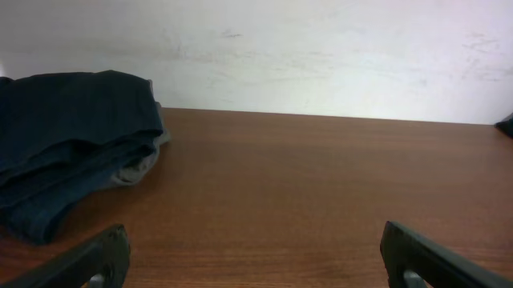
* **the navy cloth located at column 81, row 126 offset left or right of the fingertips:** Left 20.0 cm.
* **remaining TCP advance to the navy cloth located at column 81, row 126:** 20.2 cm.
